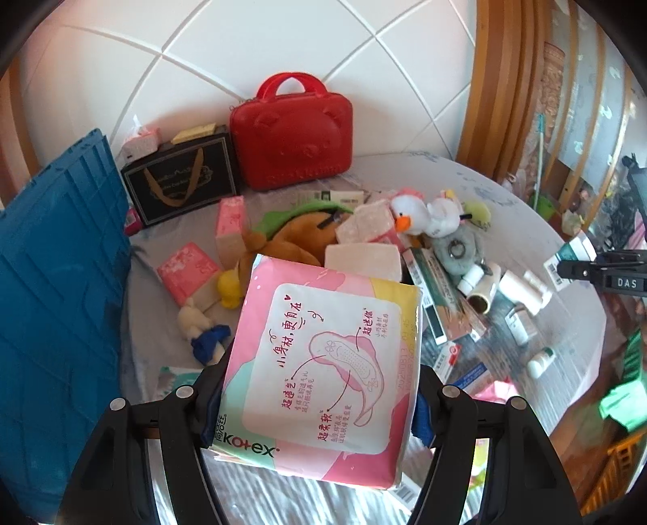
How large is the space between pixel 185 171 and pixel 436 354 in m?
0.630

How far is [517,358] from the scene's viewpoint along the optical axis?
29.9cm

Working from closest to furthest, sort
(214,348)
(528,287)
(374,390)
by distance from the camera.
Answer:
(374,390), (214,348), (528,287)

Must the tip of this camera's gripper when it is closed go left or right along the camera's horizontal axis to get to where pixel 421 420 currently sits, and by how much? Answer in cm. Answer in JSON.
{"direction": "right", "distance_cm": 3.5}

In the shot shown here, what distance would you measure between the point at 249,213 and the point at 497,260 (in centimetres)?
57.7

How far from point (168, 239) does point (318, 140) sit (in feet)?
1.384

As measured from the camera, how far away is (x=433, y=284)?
1.059 feet

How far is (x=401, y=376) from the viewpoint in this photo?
7.7 cm

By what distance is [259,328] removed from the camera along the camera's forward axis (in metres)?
0.085

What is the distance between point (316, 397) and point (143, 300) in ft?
1.453

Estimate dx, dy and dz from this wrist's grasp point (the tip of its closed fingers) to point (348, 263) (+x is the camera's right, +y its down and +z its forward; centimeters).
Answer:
(3.4, -4.9, 15.4)

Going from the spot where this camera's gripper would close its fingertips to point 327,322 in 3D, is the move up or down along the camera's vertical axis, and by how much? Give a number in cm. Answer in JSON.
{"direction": "up", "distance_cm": 1.8}

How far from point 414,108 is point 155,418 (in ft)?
3.357

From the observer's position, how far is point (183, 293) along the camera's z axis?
1.115 ft

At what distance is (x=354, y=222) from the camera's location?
1.103ft

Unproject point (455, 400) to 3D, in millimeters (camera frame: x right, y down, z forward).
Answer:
(46, 43, 68)

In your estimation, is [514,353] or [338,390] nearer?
[338,390]

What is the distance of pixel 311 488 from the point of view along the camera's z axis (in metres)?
0.209

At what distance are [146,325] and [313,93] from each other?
2.028 feet

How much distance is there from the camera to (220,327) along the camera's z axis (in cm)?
31.0

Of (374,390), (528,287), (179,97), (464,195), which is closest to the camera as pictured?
(374,390)

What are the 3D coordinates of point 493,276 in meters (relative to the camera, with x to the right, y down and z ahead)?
(0.305, 0.002, 0.359)

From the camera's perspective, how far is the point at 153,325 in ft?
1.132

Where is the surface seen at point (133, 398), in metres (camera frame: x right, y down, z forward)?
(-0.276, 0.183, 0.258)

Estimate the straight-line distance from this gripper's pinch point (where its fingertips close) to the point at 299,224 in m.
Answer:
0.248

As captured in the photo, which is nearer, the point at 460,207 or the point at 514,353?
the point at 514,353

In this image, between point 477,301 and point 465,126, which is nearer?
point 477,301
